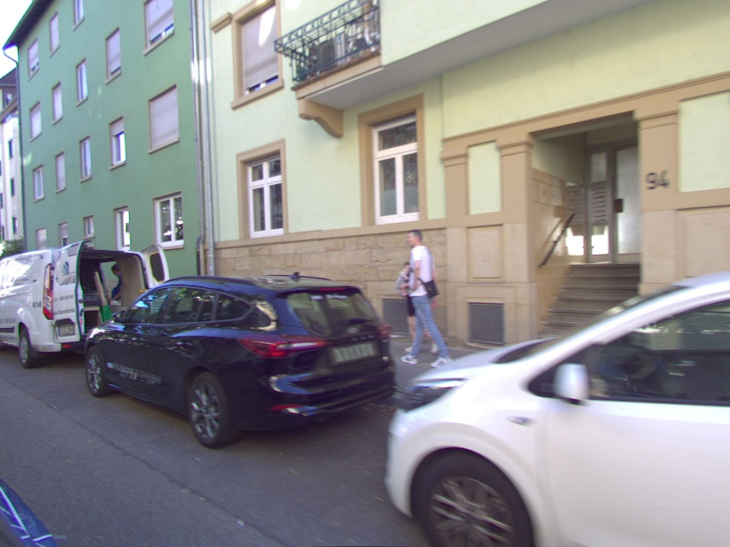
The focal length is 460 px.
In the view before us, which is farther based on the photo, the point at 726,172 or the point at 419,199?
the point at 419,199

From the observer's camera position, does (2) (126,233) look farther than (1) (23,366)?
Yes

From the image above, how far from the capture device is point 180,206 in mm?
13835

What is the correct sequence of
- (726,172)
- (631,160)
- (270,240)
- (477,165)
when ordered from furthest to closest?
(270,240)
(631,160)
(477,165)
(726,172)

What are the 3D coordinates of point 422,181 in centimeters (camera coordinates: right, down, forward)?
(95, -148, 755)

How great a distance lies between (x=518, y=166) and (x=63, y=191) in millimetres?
20376

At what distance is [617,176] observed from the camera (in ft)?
27.7

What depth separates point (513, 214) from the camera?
6465mm

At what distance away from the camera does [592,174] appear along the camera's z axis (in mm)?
8680

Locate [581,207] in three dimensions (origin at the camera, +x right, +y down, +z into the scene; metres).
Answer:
(4.18, -1.25, 8.75)

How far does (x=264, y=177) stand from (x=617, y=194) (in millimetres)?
7467

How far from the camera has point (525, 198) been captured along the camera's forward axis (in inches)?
249

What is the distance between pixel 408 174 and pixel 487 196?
79.9 inches

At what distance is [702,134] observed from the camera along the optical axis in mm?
5062

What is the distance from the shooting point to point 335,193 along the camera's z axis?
8.91 meters

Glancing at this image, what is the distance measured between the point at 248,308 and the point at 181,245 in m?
10.1

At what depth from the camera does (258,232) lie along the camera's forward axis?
1096cm

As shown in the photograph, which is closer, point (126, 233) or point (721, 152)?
point (721, 152)

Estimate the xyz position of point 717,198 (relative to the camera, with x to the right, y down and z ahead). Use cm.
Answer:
(387, -80, 498)

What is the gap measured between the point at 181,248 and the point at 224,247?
233cm

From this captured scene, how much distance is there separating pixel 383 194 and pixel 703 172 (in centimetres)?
496

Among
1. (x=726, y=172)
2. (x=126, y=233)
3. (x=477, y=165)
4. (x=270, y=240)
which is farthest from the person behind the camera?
(x=126, y=233)

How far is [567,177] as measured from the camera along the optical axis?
781 centimetres
